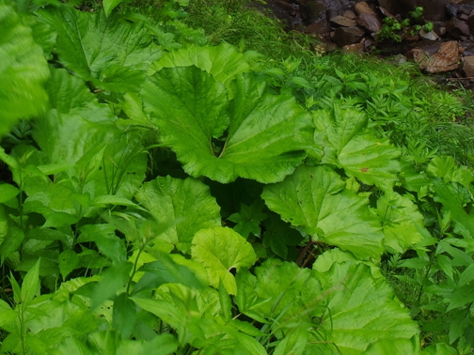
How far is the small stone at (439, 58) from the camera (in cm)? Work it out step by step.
Opposite edges: (413, 59), (459, 49)
Actual size ≈ 32.1 cm
Size in the image = sqrt((459 - 413)^2 + (59 - 49)^2) = 47 px
Focal length ≈ 780 px
Distance = focal length * actual size / size in the image = 780 * 32.1 / 47 = 532.7 cm
